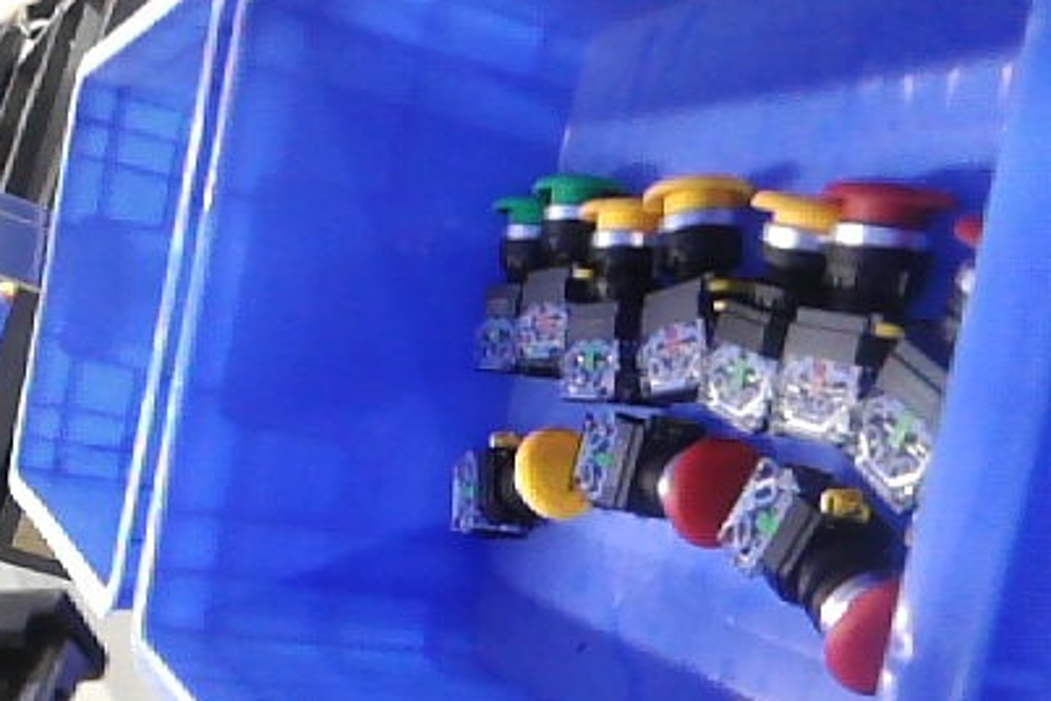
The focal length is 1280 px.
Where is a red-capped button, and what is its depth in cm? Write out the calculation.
Position in the image: (890, 205)
Edge pixels: (824, 195), (940, 211)
Size in pixels = √((940 - 824)² + (211 - 195)²) = 117 px
True size ≈ 3.3 cm
Depth = focal length × true size / size in pixels = 1280 × 3.3 / 117 = 36.1 cm
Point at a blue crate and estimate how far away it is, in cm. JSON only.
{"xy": [134, 160], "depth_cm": 97.4}
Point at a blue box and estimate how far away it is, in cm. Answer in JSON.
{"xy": [448, 43], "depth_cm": 57.0}
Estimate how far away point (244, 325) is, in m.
0.551
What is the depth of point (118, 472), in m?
0.998
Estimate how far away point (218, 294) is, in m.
0.544
